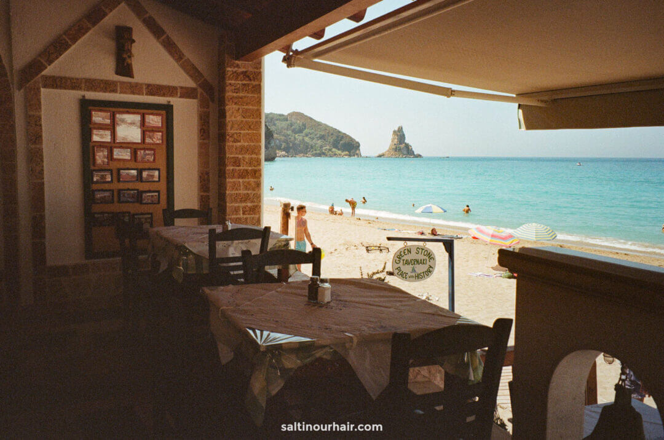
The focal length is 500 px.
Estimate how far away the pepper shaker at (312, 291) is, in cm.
229.9
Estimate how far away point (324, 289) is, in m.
2.26
